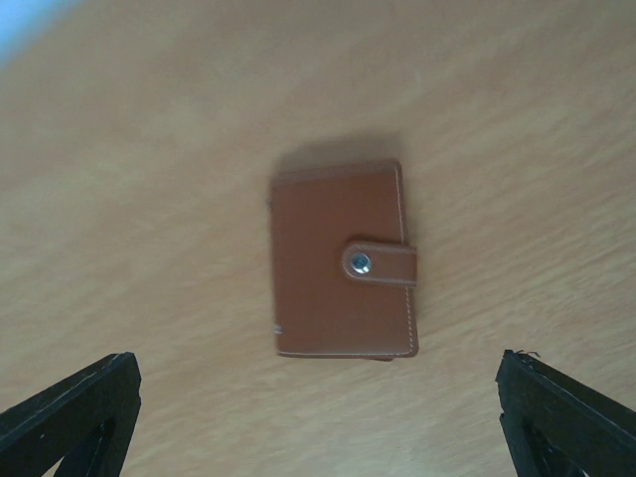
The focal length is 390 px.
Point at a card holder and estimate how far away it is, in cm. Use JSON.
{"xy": [343, 258], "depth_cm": 20.6}
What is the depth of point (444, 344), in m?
0.213
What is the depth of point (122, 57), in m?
0.261
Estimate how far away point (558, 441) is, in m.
0.072
